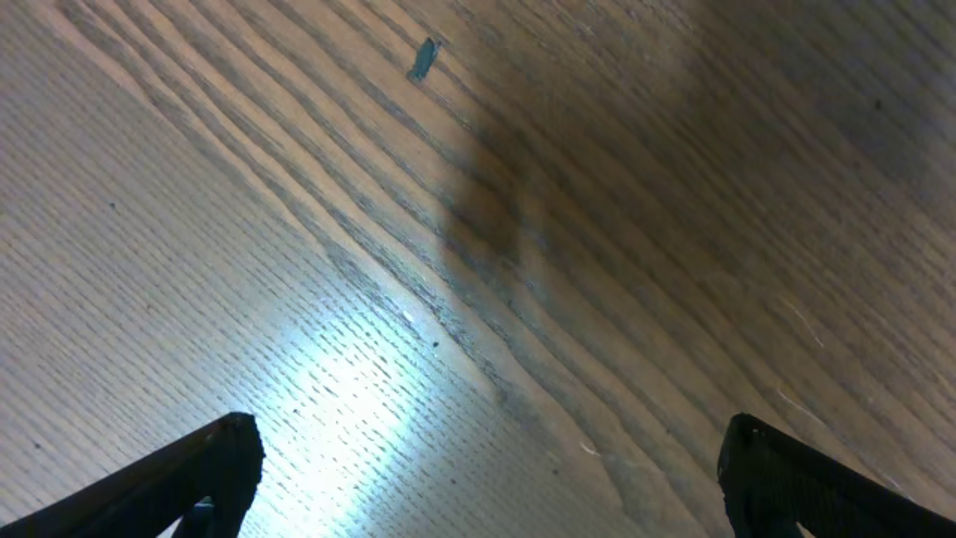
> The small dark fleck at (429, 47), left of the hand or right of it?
left
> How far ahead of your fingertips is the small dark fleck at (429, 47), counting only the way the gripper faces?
10.9 centimetres
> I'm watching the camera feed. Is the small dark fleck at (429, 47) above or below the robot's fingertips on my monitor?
above
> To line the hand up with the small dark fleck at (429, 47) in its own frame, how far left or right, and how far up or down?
1.7 centimetres left; 6.8 centimetres up
